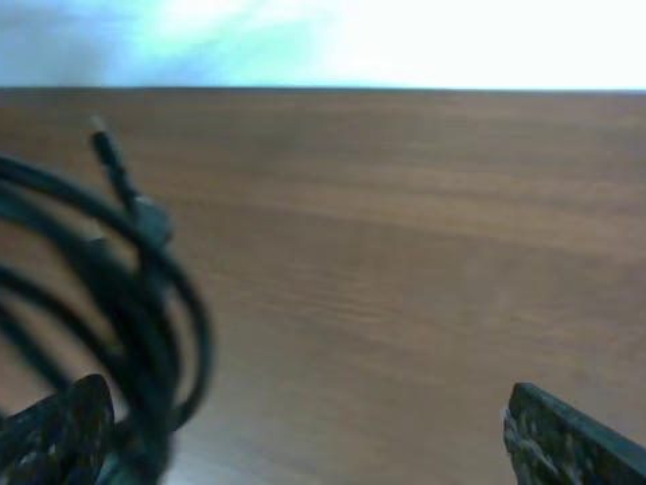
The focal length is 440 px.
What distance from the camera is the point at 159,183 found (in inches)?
21.24

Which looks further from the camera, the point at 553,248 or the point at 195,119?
the point at 195,119

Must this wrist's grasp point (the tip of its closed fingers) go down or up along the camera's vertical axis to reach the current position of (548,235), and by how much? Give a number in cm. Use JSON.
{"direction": "up", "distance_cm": 4.1}

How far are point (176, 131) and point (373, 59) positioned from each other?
27.2cm

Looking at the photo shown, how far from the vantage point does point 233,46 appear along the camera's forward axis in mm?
477

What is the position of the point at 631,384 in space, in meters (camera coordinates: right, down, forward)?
(0.220, 0.101, 0.314)

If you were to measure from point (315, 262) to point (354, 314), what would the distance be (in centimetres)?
6.7

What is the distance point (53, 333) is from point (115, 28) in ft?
1.216

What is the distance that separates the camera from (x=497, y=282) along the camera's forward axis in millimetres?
368

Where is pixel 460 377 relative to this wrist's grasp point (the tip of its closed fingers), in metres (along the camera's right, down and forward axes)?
(0.113, 0.074, 0.258)

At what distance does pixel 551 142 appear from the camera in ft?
1.285

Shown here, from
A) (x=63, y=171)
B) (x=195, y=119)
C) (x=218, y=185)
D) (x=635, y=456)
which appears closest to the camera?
(x=635, y=456)

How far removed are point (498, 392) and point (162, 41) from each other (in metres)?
0.504

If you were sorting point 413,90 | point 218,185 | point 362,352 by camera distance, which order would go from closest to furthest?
1. point 362,352
2. point 413,90
3. point 218,185

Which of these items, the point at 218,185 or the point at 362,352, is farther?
the point at 218,185

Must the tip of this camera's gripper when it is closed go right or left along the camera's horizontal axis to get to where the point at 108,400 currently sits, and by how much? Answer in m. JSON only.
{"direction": "left", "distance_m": 0.044}

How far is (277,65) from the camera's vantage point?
1.601 feet

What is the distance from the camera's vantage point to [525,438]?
0.286 ft

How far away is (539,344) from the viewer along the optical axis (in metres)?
0.342

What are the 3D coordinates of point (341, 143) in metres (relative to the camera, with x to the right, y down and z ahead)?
(0.019, -0.106, 0.467)

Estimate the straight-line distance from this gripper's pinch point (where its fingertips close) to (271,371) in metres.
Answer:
0.329

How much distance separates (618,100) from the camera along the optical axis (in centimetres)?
38.4

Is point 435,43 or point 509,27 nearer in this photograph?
point 509,27

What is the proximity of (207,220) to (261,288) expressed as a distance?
113 mm

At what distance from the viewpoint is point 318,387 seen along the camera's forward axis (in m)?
0.389

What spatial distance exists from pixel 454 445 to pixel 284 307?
18.8cm

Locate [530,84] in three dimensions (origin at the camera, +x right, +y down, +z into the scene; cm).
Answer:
(19.4, -14.8, 41.0)
